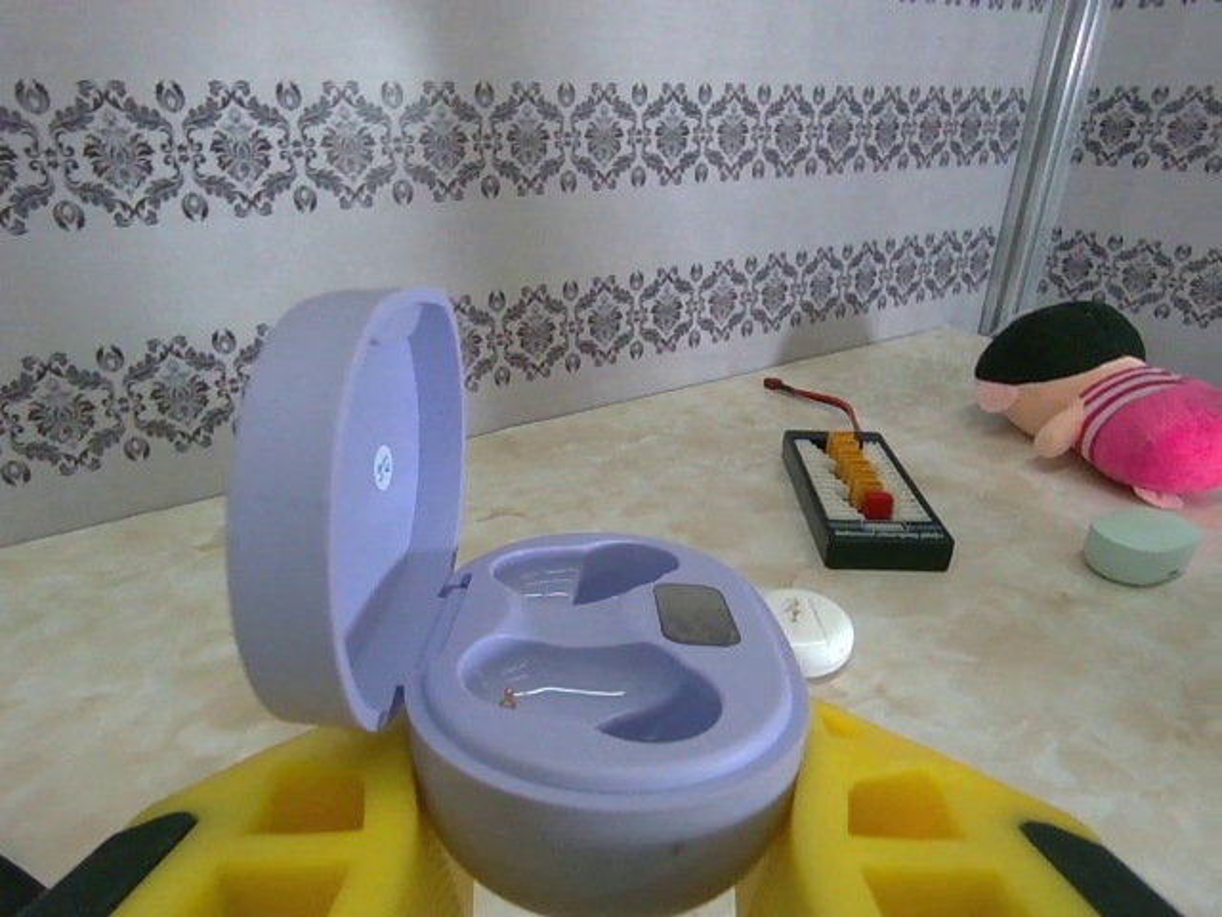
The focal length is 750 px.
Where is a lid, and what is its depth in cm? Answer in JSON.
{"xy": [294, 562], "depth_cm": 5.5}
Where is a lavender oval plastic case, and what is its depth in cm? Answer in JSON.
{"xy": [600, 688], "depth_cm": 7.7}
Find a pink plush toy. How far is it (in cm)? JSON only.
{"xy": [1066, 373], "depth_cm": 51.5}
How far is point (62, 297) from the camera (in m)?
0.40
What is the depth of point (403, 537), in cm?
9.9
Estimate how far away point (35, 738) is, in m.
0.30
